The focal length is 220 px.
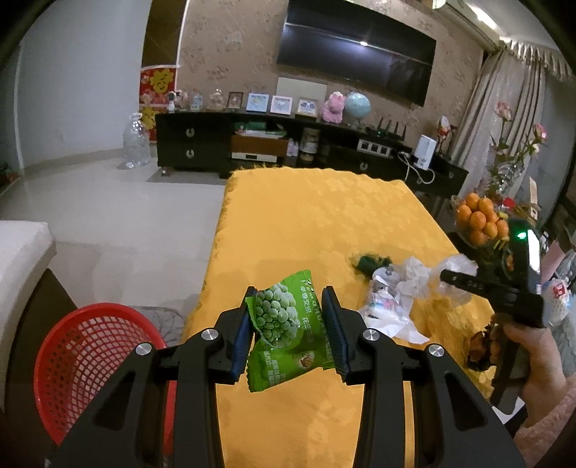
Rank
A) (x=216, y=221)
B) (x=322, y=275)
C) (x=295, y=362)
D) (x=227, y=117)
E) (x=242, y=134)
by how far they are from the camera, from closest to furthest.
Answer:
(x=295, y=362), (x=322, y=275), (x=216, y=221), (x=227, y=117), (x=242, y=134)

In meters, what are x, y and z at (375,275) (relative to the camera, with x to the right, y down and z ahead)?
(0.117, 0.047, 0.279)

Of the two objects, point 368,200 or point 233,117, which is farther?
point 233,117

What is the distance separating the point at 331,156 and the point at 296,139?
328 mm

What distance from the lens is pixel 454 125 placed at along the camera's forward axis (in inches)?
61.05

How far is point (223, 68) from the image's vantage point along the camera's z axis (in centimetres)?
123.9

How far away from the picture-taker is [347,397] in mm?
179

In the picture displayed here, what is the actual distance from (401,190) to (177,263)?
0.849m

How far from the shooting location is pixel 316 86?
1.376 metres

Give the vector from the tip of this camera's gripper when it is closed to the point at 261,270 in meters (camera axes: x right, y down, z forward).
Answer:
(-0.036, 0.007, 0.173)

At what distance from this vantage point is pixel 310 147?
1456mm

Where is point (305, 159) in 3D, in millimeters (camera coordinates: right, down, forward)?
(124, -576, 1529)

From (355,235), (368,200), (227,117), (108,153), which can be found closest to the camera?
(355,235)

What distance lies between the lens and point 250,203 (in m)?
0.432

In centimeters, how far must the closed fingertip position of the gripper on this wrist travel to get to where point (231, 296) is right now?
15.2

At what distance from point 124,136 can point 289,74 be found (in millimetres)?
1347

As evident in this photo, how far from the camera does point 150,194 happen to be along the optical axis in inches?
44.08

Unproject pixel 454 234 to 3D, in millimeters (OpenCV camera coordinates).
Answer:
(503, -15, 538)

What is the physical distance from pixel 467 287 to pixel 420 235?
29.0 centimetres

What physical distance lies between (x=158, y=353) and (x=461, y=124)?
2.479 metres

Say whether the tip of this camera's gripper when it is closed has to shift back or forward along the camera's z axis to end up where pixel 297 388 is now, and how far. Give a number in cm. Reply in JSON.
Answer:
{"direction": "forward", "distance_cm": 5.4}

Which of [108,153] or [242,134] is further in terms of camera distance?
[108,153]

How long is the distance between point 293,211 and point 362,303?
0.226m

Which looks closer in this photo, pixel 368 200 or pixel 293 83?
pixel 368 200

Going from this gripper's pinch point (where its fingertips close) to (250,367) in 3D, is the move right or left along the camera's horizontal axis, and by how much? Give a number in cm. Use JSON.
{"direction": "left", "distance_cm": 1.8}

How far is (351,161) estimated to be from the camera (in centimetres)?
130.2

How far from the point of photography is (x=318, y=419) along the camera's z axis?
6.29 inches
